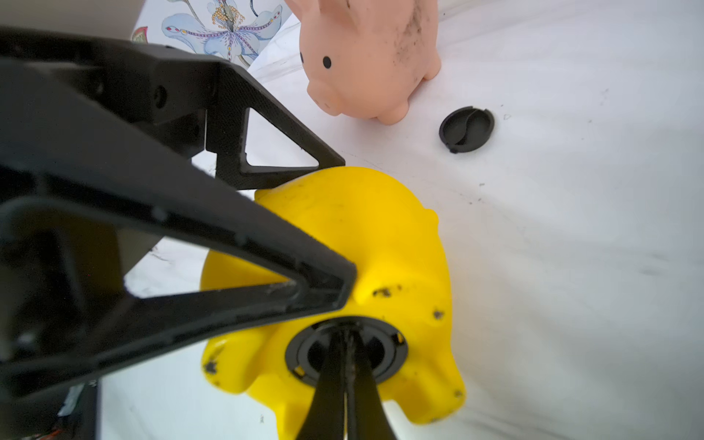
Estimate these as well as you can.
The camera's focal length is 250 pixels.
Measured in 3D, the distance from the pink piggy bank at (x=365, y=57) to the yellow piggy bank at (x=373, y=244) is thirteen centimetres.
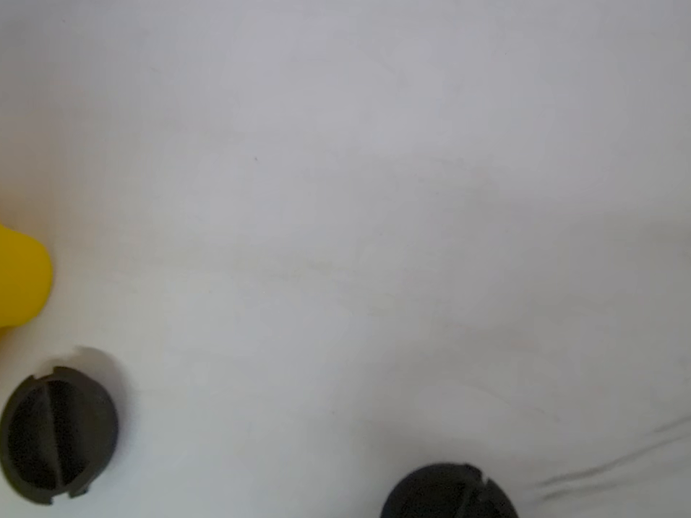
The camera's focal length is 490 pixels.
Measured in 3D, the distance from point (x=559, y=197) to point (x=628, y=389) is five centimetres.
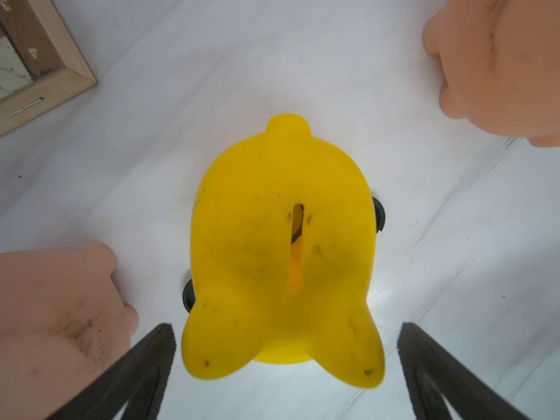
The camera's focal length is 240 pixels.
Measured in 3D, the distance from the yellow piggy bank at (x=282, y=254) to point (x=398, y=395) is twenty-two centimetres.
